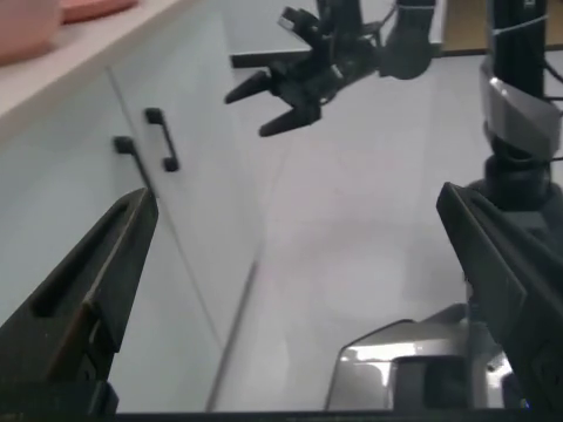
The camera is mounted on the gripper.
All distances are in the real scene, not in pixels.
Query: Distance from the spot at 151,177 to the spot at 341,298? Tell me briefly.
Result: About 72.4 cm.
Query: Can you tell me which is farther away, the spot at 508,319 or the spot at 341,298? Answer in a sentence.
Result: I'd go with the spot at 341,298.
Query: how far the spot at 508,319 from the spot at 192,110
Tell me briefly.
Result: Approximately 67.4 cm.
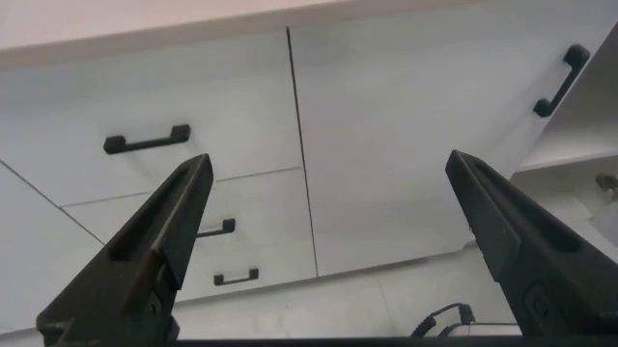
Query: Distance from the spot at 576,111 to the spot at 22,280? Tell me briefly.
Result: About 127.2 cm.
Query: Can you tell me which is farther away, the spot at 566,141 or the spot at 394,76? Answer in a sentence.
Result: I'd go with the spot at 566,141.
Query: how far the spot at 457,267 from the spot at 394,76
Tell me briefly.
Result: Approximately 75.0 cm.
